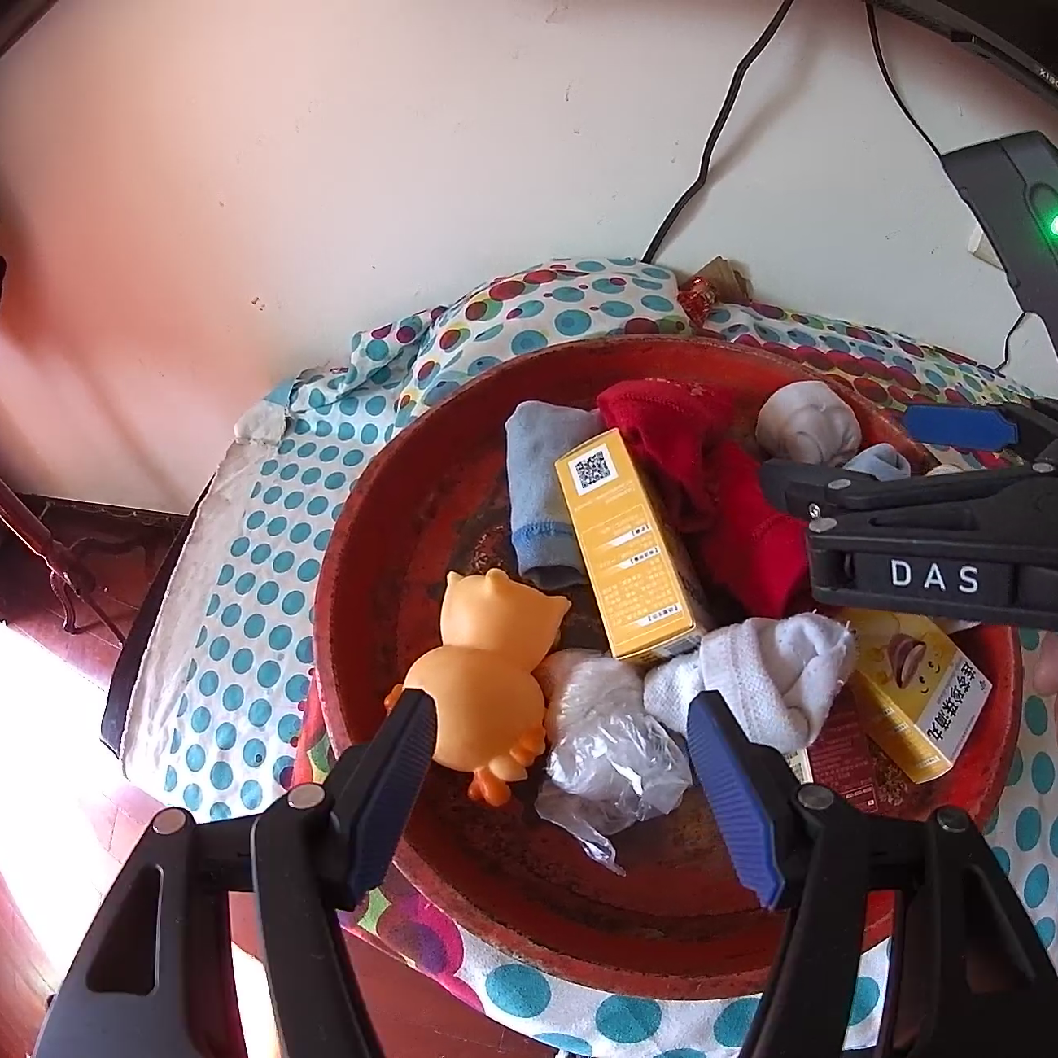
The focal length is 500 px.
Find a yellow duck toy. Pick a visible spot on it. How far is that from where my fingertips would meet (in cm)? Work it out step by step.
Where the fingertips would meet: pixel (558, 693), depth ≈ 13.1 cm
Yellow duck toy: pixel (497, 626), depth ≈ 17.2 cm
Forward = object depth − fingertip depth = 17.2 − 13.1 = 4.1 cm
Right of the fingertips ≈ -2.1 cm
Down from the fingertips ≈ -1.3 cm
Distance = √(forward² + right² + down²) = √(4.1² + (-2.1)² + (-1.3)²) = 4.8 cm
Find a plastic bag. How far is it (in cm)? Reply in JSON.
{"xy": [615, 769], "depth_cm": 14.9}
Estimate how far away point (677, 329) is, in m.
0.320
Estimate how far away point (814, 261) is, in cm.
33.6
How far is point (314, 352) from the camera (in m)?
0.515
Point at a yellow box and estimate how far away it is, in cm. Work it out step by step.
Position in the image: (638, 563)
Edges: (585, 560), (673, 533)
Apparent span = √((673 − 585)² + (560 − 533)²) = 92 px
Physical span ≈ 3.3 cm
Distance = focal length × physical span / apparent span = 500 × 3.3 / 92 = 17.9 cm
